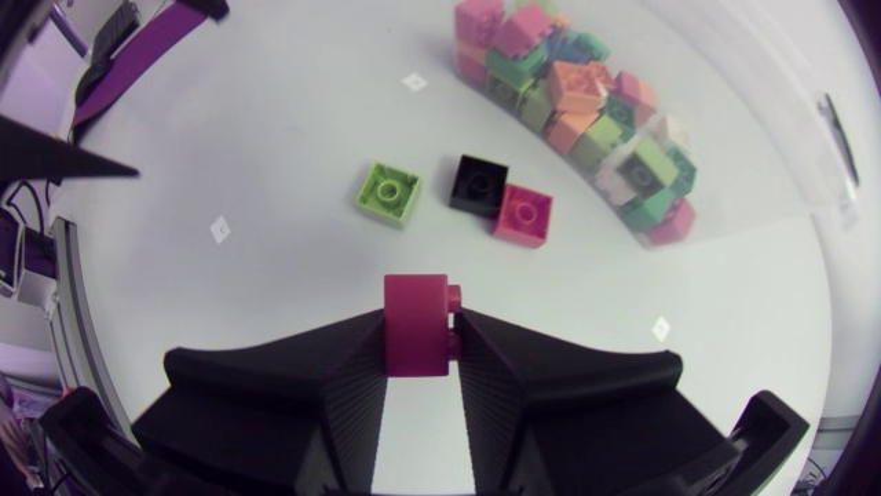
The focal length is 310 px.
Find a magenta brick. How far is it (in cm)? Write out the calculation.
Position in the image: (525, 214)
Edge pixels: (499, 210), (548, 224)
Size in the image = sqrt((548 - 499)^2 + (224 - 210)^2) = 51 px
True size ≈ 3.3 cm
Depth = focal length * true size / size in the image = 310 * 3.3 / 51 = 20.1 cm
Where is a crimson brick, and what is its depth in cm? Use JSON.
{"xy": [416, 320], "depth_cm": 9.0}
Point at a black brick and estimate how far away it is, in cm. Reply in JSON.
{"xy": [479, 182], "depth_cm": 20.0}
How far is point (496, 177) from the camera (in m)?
0.20
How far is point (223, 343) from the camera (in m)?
0.18
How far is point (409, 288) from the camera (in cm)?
9.2
